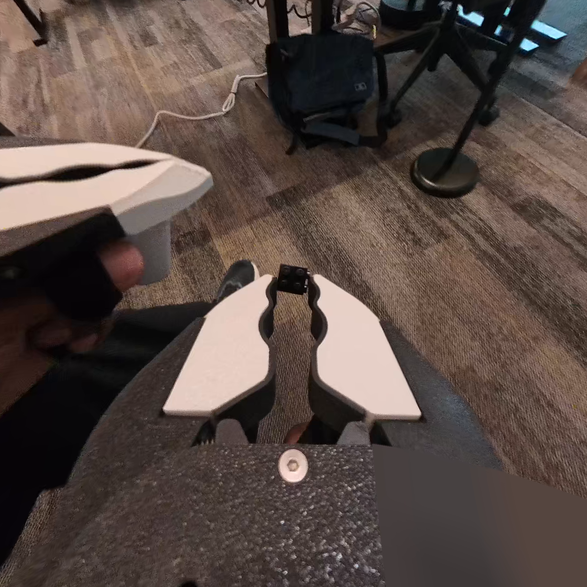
### How far does the camera sit from the point at (335, 20)? Use millimetres. Use a full sentence.
The distance between the lens and the point at (335, 20) is 1212 mm.

### Please report the distance between the lens and the point at (182, 255). Use millimetres. Use a full sentence.
Measured from the camera, the point at (182, 255) is 900 mm away.

### Does the point at (359, 275) or the point at (23, 412) sit farther from the camera? Use a full sentence.
In this photo, of the point at (359, 275) and the point at (23, 412), the more distant one is the point at (359, 275).

### Quick one: depth of the point at (517, 187)? Use millimetres. Use a full sentence.
The camera sees the point at (517, 187) at a depth of 917 mm.

### in the picture how much farther away the point at (180, 226) is than the point at (456, 259)
Use millimetres. Use a full sentence.
The depth offset of the point at (180, 226) relative to the point at (456, 259) is 135 mm.

